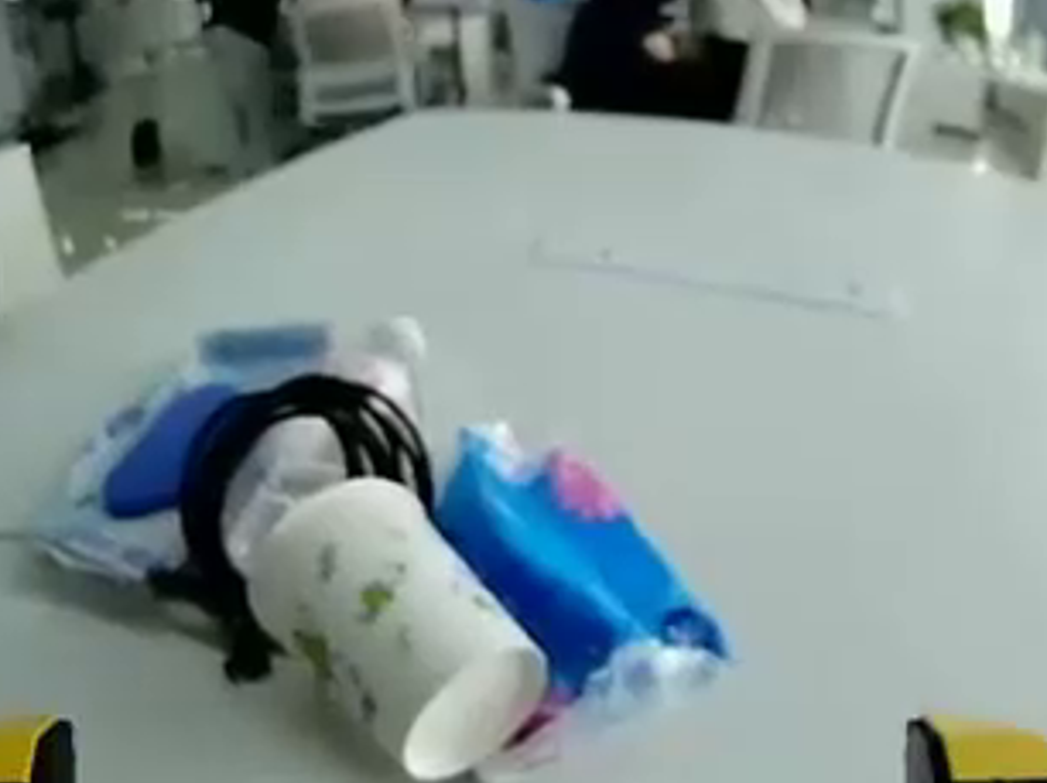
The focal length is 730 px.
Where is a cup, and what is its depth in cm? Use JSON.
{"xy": [357, 582], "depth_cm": 20.3}
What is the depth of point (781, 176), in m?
0.745
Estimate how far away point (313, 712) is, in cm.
23.7
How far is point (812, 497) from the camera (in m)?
0.312
